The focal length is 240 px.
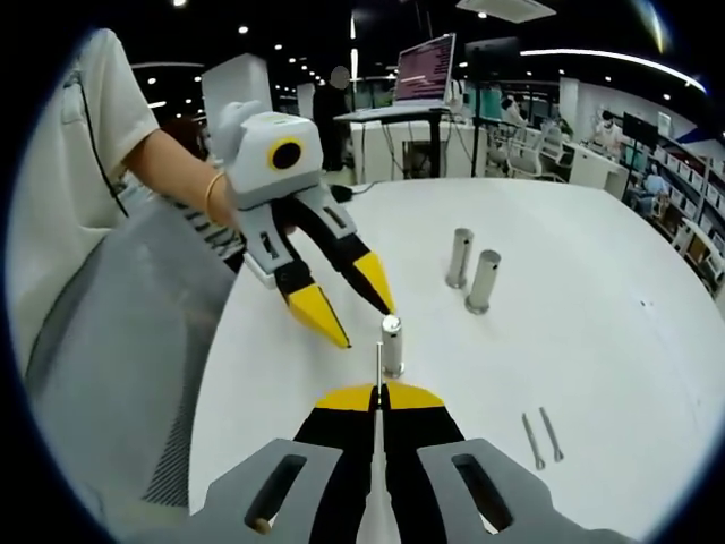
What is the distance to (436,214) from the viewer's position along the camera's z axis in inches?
15.54

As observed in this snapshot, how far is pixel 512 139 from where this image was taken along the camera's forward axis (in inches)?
66.79

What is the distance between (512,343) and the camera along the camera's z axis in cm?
19.3

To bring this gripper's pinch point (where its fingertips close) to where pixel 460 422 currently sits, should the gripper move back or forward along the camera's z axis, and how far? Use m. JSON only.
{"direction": "forward", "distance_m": 0.022}

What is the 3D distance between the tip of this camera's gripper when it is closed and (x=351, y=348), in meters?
0.087

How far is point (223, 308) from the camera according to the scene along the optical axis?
277 mm

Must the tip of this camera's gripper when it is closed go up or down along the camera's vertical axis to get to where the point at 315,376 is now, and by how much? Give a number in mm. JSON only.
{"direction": "down", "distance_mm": 23}

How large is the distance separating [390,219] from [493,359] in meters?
0.276

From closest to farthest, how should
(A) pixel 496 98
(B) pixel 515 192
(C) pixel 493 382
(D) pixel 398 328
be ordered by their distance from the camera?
(D) pixel 398 328 → (C) pixel 493 382 → (B) pixel 515 192 → (A) pixel 496 98

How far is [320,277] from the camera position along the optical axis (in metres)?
0.290

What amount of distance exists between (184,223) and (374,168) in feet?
6.012

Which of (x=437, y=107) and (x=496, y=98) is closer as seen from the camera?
(x=437, y=107)

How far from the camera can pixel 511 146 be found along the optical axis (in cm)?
173.1

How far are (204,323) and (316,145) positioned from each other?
246 mm

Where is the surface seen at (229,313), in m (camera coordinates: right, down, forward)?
(-0.174, 0.044, 0.251)

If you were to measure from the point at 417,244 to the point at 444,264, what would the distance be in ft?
0.183

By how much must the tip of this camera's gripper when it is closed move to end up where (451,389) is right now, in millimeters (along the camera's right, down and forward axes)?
(58, 28, 45)

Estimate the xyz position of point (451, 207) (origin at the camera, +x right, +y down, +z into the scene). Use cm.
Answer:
(14.3, -12.7, 41.2)

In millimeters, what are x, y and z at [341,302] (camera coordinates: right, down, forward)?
(-34, 27, 255)

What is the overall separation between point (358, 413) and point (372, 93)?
5.643 meters

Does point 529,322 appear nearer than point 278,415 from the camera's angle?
No

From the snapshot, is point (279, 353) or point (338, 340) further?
point (279, 353)

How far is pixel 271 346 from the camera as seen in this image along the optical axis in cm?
21.4

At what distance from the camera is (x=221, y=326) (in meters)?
0.234

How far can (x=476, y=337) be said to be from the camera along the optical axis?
0.673ft

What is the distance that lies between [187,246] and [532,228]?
53.7cm

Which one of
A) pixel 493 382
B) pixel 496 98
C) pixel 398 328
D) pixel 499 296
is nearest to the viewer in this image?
pixel 398 328
